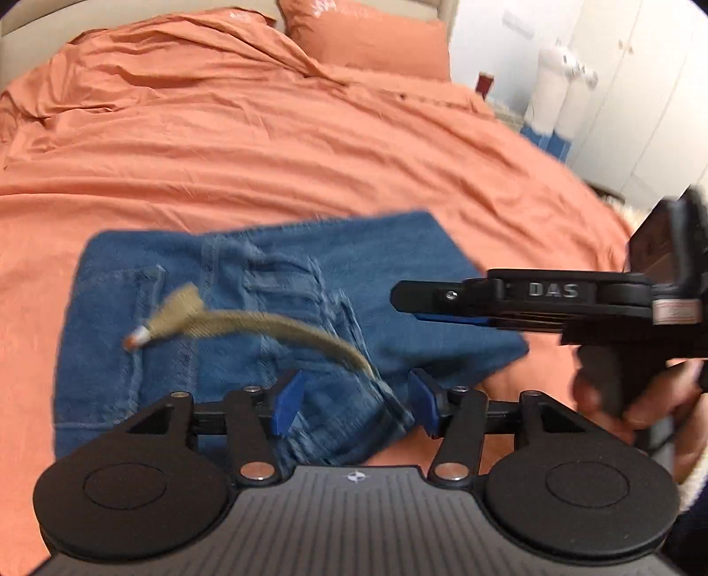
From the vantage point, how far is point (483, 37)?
1183 mm

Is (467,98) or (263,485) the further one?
(467,98)

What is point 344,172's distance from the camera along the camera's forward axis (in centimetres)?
41.9

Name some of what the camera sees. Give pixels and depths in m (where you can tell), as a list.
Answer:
- orange bedsheet (221,146): 0.416 m
- tan drawstring (248,324)
- folded blue denim pants (275,319)

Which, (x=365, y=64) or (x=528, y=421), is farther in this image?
(x=365, y=64)

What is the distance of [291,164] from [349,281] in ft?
0.688

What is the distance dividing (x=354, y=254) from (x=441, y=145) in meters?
0.376

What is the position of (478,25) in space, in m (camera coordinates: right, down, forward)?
(0.626, -1.331, 1.125)

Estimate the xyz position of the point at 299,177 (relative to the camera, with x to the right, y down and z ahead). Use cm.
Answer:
(-6.8, -15.6, 41.2)

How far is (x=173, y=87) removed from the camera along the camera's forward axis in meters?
0.568

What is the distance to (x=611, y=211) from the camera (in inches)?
23.09

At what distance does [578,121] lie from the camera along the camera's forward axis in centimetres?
134.2

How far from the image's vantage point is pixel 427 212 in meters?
0.404

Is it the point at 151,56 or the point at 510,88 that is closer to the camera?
the point at 151,56

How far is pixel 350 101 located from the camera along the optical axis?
0.642 m

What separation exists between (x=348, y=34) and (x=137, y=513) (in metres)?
1.134

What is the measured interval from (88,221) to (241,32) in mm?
675

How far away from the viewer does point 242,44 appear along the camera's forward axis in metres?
0.620
